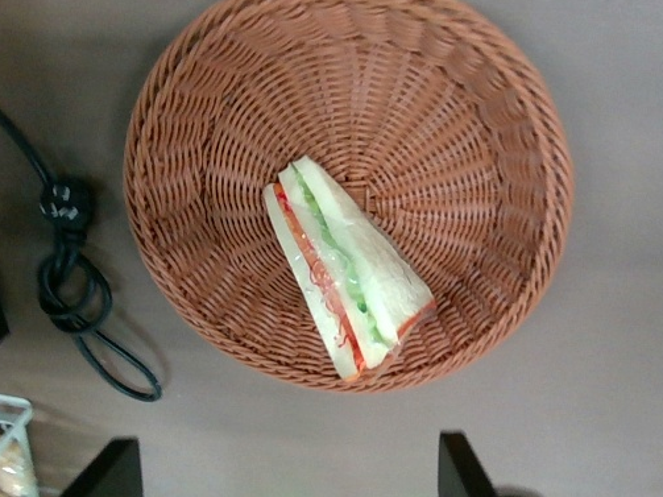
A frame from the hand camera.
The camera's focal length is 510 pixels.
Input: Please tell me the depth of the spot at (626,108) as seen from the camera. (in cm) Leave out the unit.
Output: 33.6
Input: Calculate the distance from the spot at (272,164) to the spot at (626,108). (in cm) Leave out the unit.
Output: 24.5
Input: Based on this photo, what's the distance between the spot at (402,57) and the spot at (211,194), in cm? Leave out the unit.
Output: 16.8
